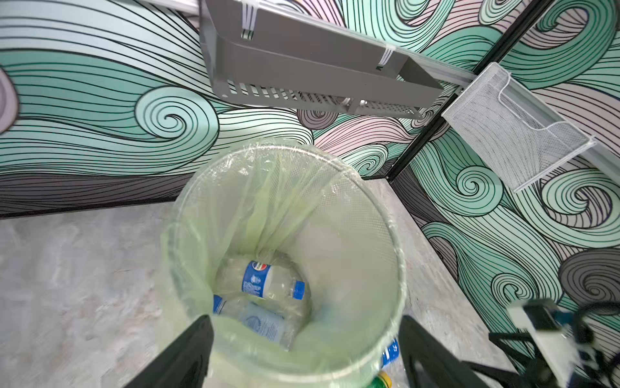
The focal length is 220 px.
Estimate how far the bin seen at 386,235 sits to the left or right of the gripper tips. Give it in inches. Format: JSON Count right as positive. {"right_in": 4}
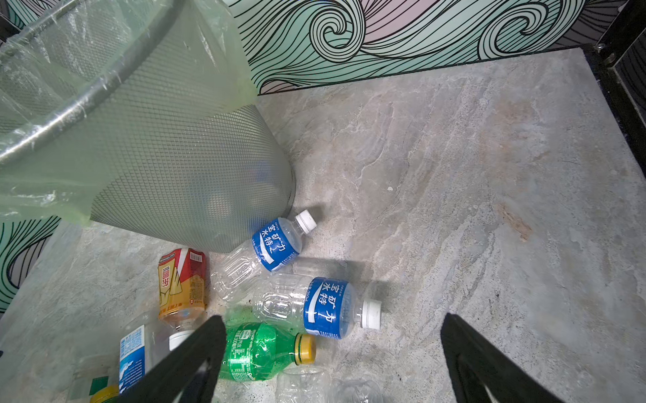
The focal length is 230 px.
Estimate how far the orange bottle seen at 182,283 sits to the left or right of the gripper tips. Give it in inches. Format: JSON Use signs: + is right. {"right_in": -9}
